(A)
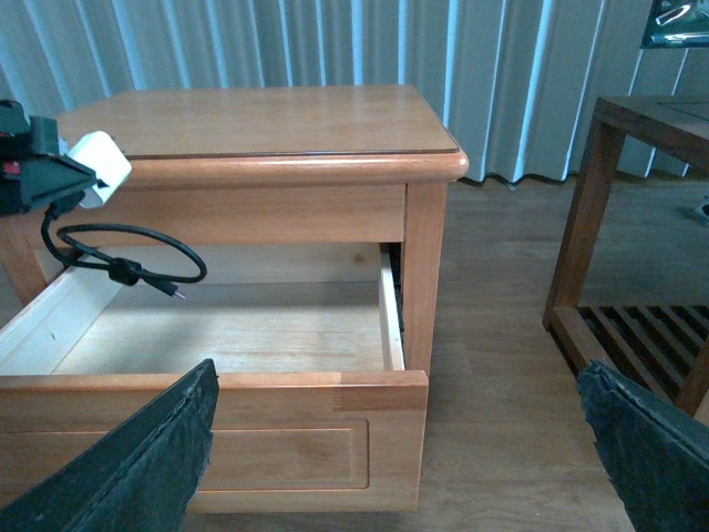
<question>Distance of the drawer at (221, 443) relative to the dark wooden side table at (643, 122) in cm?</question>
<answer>In the real scene, the dark wooden side table at (643, 122) and the drawer at (221, 443) are separated by 64.8 cm, point to point.</answer>
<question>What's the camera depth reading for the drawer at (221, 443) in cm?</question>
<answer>Relative to the camera, the drawer at (221, 443) sits at a depth of 30.7 cm.</answer>
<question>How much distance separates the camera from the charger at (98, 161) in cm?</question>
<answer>The charger at (98, 161) sits 30.7 cm from the camera.</answer>
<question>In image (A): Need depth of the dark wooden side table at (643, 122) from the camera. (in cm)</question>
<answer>The dark wooden side table at (643, 122) has a depth from the camera of 59.2 cm.</answer>
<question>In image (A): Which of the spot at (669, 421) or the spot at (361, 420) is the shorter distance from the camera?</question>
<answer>Out of the spot at (669, 421) and the spot at (361, 420), closest to the camera is the spot at (669, 421).</answer>
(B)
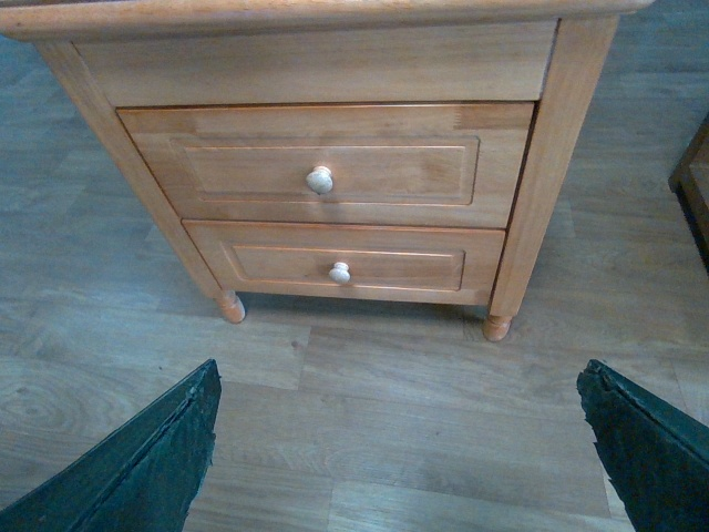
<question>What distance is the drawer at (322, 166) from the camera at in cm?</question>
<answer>The distance between the lens and the drawer at (322, 166) is 42.1 cm.</answer>
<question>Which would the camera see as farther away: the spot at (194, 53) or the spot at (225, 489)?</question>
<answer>When the spot at (194, 53) and the spot at (225, 489) are compared by camera distance, the farther is the spot at (225, 489).</answer>
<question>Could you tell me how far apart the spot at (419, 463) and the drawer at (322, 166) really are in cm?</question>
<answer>distance from the spot at (419, 463) to the drawer at (322, 166) is roughly 39.4 cm</answer>
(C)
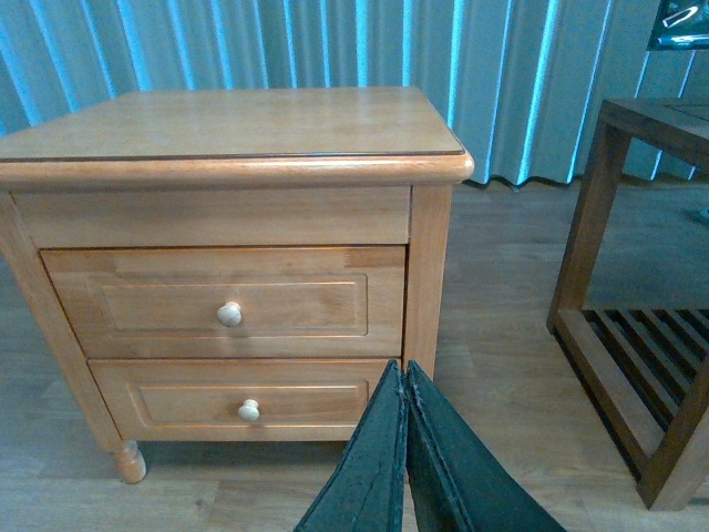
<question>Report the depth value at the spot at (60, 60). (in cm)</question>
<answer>By my estimate, the spot at (60, 60) is 135.3 cm from the camera.</answer>
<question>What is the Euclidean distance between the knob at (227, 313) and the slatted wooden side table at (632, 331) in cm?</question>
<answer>Measured in 3D, the distance from the knob at (227, 313) to the slatted wooden side table at (632, 331) is 75.8 cm.</answer>
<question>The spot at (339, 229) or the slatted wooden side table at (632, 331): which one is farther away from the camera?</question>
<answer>Between the spot at (339, 229) and the slatted wooden side table at (632, 331), the one lying at greater depth is the slatted wooden side table at (632, 331).</answer>
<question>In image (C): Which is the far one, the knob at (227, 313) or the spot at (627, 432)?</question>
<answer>Of the knob at (227, 313) and the spot at (627, 432), the camera is farther from the spot at (627, 432).</answer>
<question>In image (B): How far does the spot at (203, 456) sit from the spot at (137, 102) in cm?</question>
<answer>The spot at (137, 102) and the spot at (203, 456) are 39.2 cm apart.</answer>
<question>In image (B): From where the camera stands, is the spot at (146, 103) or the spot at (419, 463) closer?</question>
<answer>Weighing the spot at (146, 103) against the spot at (419, 463) for camera distance, the nearer is the spot at (146, 103).</answer>
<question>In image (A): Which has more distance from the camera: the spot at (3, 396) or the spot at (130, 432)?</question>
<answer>For the spot at (130, 432) versus the spot at (3, 396), the deeper object is the spot at (3, 396).</answer>
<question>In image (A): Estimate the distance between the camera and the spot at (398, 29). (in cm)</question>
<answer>The scene depth at the spot at (398, 29) is 133.6 cm.</answer>
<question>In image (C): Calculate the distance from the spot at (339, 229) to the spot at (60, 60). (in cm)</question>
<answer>The vector from the spot at (339, 229) to the spot at (60, 60) has a length of 143.4 cm.</answer>
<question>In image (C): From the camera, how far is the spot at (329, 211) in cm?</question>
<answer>The camera sees the spot at (329, 211) at a depth of 41.1 cm.</answer>
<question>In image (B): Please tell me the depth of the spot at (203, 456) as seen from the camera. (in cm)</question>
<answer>By my estimate, the spot at (203, 456) is 9.1 cm from the camera.</answer>
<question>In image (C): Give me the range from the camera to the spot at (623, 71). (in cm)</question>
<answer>By my estimate, the spot at (623, 71) is 135.8 cm from the camera.</answer>
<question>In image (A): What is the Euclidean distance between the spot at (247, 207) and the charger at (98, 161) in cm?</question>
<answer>The 3D distance between the spot at (247, 207) and the charger at (98, 161) comes to 13.3 cm.</answer>
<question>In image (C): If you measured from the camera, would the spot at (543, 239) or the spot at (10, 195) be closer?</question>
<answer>Out of the spot at (543, 239) and the spot at (10, 195), closest to the camera is the spot at (10, 195).</answer>
